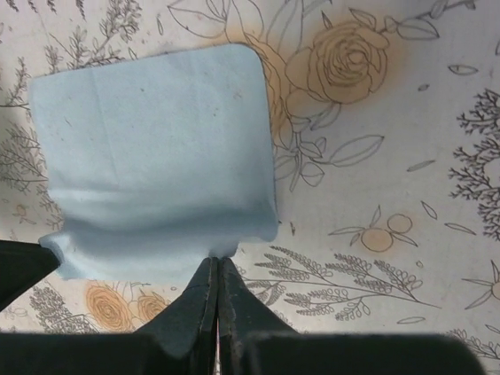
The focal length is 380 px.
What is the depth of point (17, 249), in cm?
20.5
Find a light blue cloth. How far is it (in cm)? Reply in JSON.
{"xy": [152, 123], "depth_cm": 17.6}
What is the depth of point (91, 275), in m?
0.224
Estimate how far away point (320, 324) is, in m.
0.179
